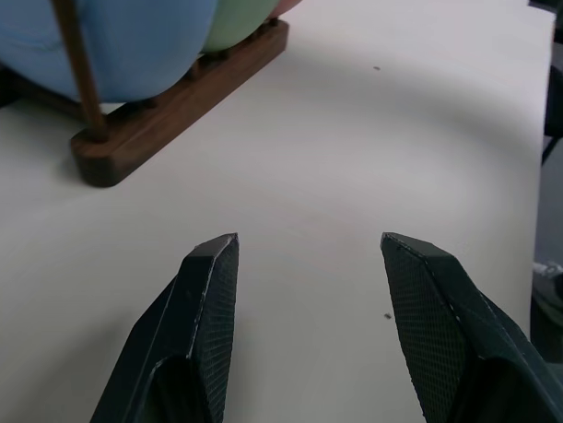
Estimate depth: the point at (198, 279). [inches] Answer: 2.8 in
Which is farther out, the point at (458, 356) or the point at (402, 303)? Answer: the point at (402, 303)
Give me the range from the camera to the point at (413, 338). [inches] Answer: 3.3 in
quick q: the point at (217, 411) under 1.9 in from the cam? Return a boolean. Answer: false
depth check: the point at (194, 351) vs the point at (399, 272), which is farther Answer: the point at (399, 272)
